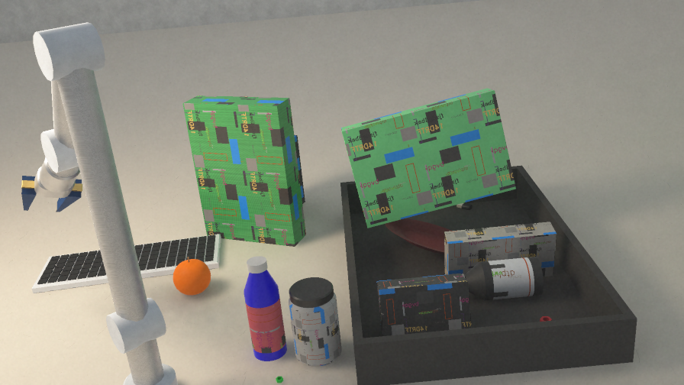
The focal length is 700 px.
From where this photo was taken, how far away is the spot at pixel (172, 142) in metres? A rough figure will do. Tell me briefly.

From the lens, the spot at pixel (172, 142) is about 2.1 m away.

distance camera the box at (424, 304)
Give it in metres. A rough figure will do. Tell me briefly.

Measured from the camera, the box at (424, 304) is 1.1 m away.

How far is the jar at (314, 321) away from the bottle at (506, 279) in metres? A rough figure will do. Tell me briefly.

As the crow flies, the jar at (314, 321) to the bottle at (506, 279) is 0.3 m.

